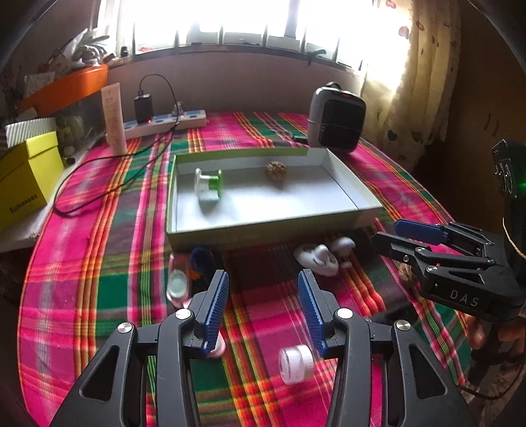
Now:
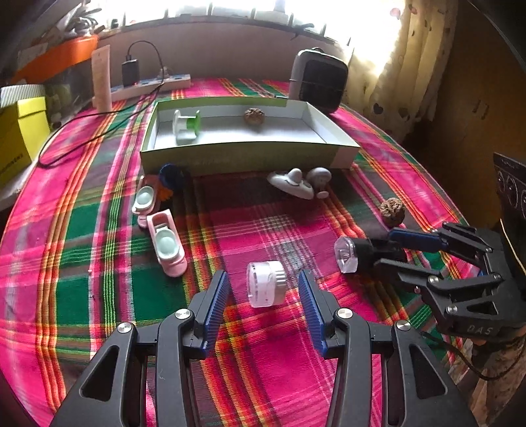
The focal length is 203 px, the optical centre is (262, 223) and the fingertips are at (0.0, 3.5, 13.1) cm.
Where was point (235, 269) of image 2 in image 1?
[268, 349]
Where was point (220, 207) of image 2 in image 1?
[251, 286]
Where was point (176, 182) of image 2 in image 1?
[206, 266]
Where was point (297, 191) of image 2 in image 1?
[323, 269]
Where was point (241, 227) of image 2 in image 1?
[272, 307]
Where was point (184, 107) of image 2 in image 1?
[204, 160]
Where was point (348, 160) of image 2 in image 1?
[370, 219]
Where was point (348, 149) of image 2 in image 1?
[370, 211]
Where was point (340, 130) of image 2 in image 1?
[361, 183]
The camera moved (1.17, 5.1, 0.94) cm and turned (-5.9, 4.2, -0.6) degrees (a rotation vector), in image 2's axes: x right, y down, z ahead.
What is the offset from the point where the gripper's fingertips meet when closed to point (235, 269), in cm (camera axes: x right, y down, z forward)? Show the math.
In image 1: (268, 349)
Lens distortion: too large to triangulate
Depth by eye ≈ 13.5 cm
Right of the camera ≈ -1.9 cm
Down from the camera ≈ 3.2 cm
From the fingertips = (right, down, depth) − fingertips = (-1.9, 3.2, 13.5) − (0.0, 3.5, 13.1) = (-1.9, -0.3, 0.4) cm
Between the fingers? maybe
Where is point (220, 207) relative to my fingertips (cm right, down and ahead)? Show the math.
In image 1: (251, 286)
Lens distortion: small
With the camera's turn undone = (251, 286) rotated by (5.9, -4.2, 0.6) degrees = (236, 264)
Disparity in y = 264 − 207 = 57 px
Pixels from centre = 264 − 223 = 41 px
Depth = (focal length × move down − pixels from centre × move ahead) / disparity = (203 × 5.1 − 41 × 0.94) / 57 = (1035.3 − 38.54) / 57 = 996.76 / 57 = 17.5 cm
Right of the camera ≈ -3.8 cm
Down from the camera ≈ -1.4 cm
From the fingertips = (right, down, depth) − fingertips = (-3.8, -1.4, 17.5) − (0.0, 3.5, 13.1) = (-3.8, -4.9, 4.4) cm
Between the fingers? no
